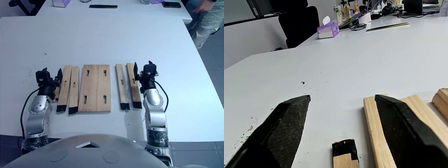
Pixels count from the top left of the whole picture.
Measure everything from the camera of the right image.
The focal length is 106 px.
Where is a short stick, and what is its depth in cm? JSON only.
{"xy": [344, 156], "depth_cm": 10.8}
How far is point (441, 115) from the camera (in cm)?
14.0
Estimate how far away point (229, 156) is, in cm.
13.9
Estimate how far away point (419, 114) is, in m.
0.130
